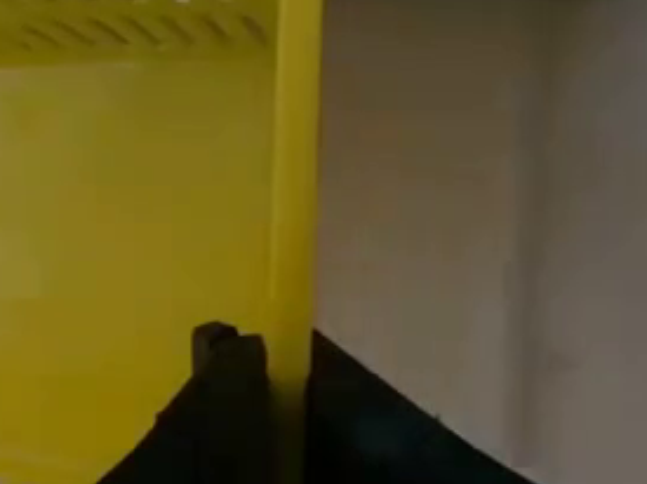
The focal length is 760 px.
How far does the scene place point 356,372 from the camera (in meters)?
0.091

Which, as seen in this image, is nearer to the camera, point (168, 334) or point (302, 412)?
point (302, 412)

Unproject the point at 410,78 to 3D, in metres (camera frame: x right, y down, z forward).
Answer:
(0.022, -0.043, 0.203)

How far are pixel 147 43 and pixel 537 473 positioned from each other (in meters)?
0.152

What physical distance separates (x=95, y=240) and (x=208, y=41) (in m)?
0.061

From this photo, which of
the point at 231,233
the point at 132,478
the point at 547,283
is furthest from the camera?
the point at 547,283

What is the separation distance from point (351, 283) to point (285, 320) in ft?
0.408

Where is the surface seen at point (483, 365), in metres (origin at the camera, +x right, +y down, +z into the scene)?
(0.042, 0.033, 0.213)

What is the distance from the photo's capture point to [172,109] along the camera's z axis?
0.177 meters

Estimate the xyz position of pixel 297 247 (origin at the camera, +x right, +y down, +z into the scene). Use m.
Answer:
(-0.003, 0.001, 0.089)

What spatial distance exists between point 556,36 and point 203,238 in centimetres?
10.0

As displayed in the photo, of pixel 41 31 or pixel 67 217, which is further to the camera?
pixel 67 217

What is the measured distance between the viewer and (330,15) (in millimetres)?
203

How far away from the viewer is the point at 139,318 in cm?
18.4

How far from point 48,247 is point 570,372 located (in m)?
0.140

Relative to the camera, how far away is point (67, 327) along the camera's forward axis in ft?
0.617

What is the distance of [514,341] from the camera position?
0.211 meters

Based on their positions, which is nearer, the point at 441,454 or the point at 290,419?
the point at 441,454

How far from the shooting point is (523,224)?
0.673ft

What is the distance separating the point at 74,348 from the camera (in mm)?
188

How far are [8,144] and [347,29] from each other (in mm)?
94

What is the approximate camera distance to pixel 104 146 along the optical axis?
0.182m

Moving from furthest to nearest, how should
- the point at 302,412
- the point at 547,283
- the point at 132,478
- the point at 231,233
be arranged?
the point at 547,283
the point at 231,233
the point at 302,412
the point at 132,478
